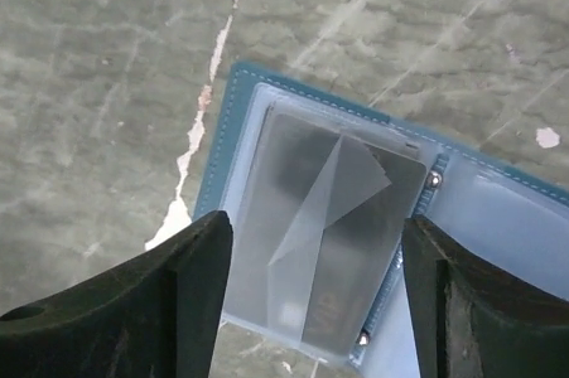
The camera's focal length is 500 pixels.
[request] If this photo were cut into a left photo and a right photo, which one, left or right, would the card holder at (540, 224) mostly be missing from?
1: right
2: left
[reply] 2
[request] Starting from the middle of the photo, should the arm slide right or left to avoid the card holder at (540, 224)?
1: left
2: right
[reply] 1
